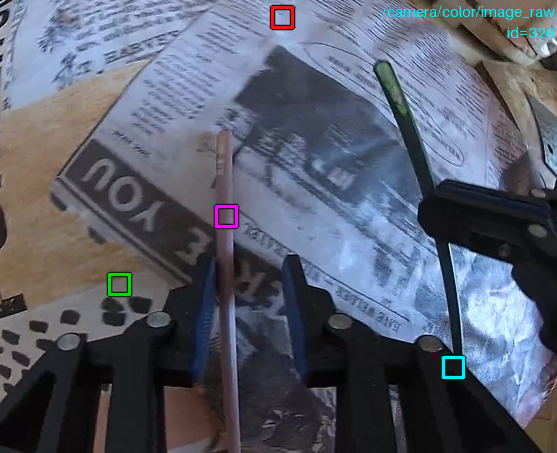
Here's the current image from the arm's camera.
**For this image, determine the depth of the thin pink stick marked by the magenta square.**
130 millimetres.

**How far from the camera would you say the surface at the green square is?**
117 millimetres.

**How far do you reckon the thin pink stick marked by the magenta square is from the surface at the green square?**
57 millimetres.

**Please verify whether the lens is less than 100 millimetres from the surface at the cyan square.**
Yep.

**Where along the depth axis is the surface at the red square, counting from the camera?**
167 millimetres.

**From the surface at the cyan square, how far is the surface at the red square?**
210 millimetres.

